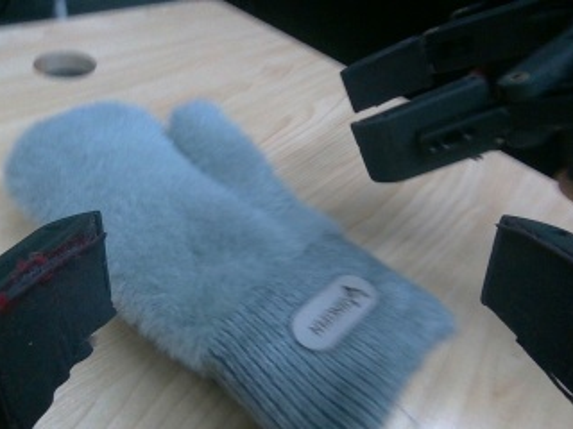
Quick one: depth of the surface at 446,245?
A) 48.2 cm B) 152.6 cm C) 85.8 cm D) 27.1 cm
D) 27.1 cm
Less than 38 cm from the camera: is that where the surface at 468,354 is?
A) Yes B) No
A) Yes
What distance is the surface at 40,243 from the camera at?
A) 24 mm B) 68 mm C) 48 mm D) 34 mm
B) 68 mm
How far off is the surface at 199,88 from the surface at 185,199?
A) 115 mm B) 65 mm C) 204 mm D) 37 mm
C) 204 mm
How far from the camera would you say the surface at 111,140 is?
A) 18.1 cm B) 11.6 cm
A) 18.1 cm
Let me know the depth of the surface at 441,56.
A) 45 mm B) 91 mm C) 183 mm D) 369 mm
C) 183 mm
